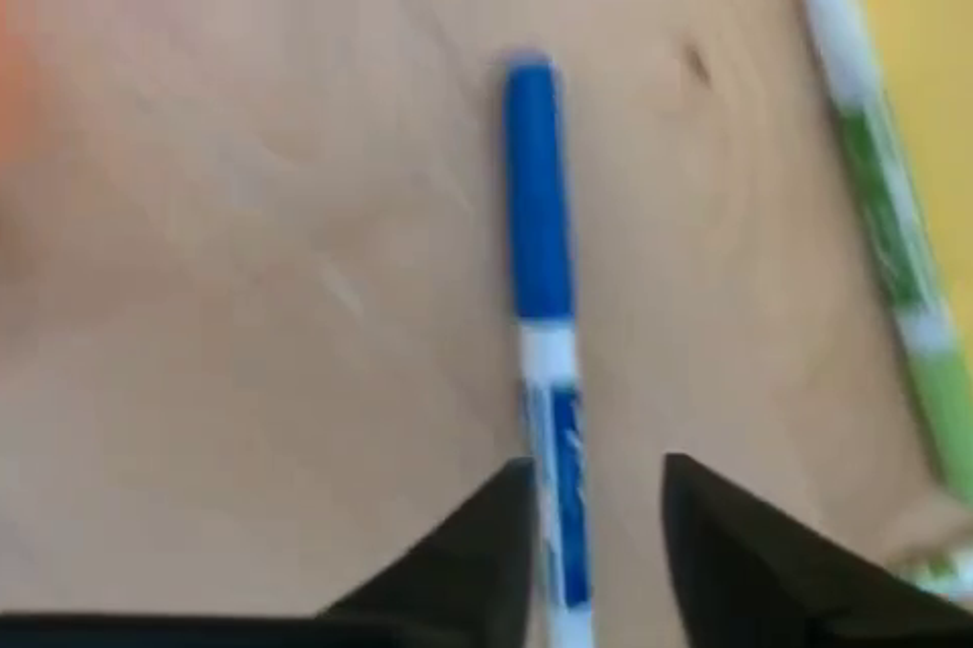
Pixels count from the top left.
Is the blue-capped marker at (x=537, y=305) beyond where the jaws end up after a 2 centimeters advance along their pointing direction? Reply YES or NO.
YES

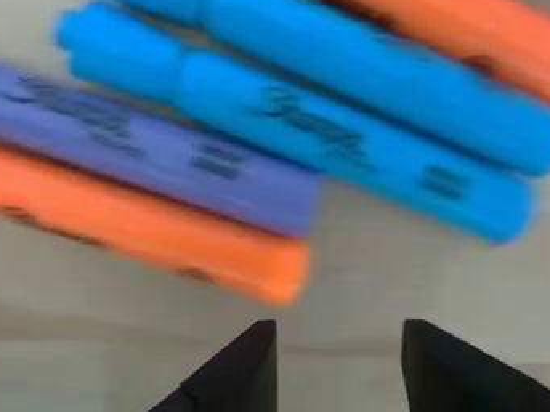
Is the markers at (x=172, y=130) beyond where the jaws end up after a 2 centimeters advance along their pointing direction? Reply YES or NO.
YES

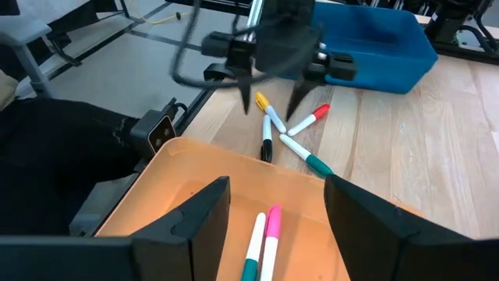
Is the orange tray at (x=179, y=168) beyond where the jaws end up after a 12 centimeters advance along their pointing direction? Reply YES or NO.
YES

